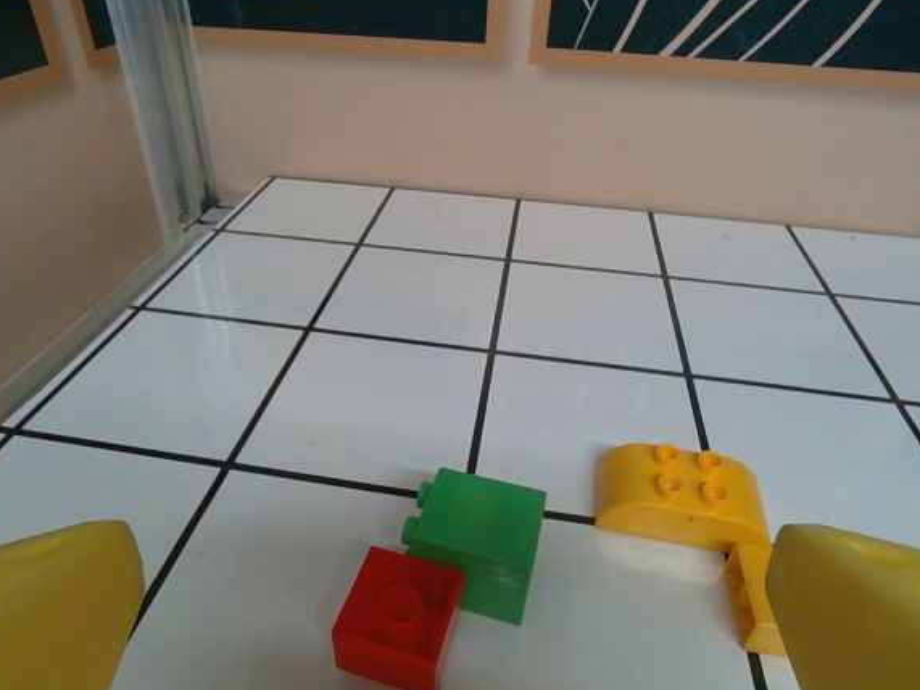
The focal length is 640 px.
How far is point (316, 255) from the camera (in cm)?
41.4
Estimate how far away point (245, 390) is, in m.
0.30
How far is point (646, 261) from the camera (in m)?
0.42
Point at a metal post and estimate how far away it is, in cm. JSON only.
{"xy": [160, 78], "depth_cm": 45.7}
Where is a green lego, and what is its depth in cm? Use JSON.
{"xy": [480, 542], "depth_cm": 20.0}
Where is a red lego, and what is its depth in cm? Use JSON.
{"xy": [401, 618], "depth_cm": 18.8}
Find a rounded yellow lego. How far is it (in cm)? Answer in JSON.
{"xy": [682, 497], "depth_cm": 23.2}
